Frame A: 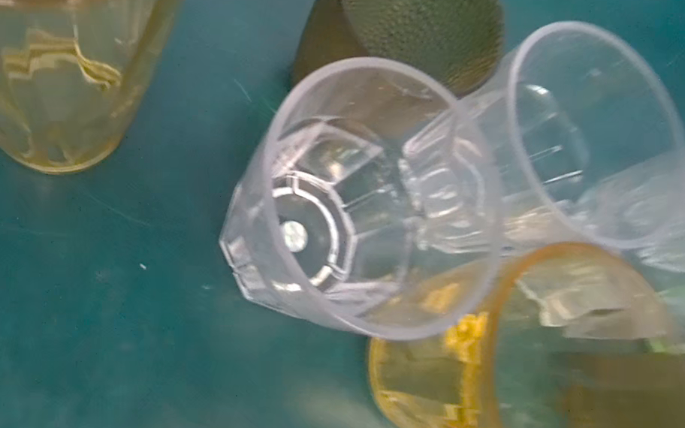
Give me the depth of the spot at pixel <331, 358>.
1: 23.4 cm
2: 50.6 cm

1

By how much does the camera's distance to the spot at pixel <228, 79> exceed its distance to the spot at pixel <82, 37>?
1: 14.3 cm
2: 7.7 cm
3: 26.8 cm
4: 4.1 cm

1

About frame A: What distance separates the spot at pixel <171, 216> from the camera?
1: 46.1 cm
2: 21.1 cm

2

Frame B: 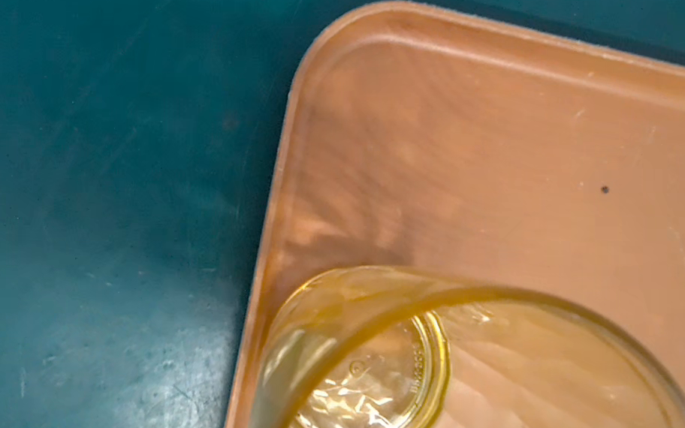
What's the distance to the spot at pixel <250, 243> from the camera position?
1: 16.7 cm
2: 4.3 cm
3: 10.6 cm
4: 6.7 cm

1

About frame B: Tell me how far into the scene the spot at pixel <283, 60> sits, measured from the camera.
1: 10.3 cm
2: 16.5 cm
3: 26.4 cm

2

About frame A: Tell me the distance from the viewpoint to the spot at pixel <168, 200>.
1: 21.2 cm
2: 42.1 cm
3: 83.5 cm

1

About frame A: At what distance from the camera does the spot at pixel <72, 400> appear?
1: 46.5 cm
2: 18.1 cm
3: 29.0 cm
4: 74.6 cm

2

